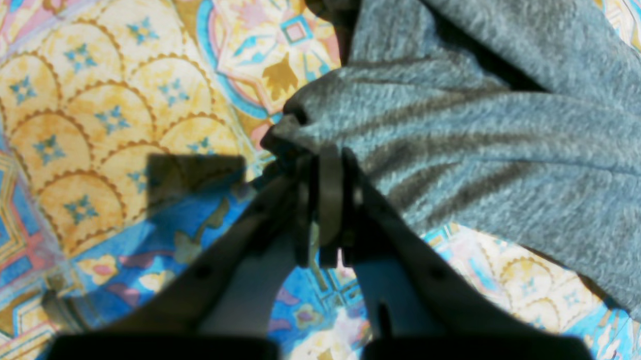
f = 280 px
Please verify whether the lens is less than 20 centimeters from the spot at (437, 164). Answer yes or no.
Yes.
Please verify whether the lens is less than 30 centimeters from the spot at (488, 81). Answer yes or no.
Yes.
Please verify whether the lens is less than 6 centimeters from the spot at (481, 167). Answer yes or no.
No.
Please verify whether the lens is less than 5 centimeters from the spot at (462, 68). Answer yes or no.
No.
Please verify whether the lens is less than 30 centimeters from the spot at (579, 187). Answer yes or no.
Yes.
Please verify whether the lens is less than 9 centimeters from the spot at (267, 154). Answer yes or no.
No.
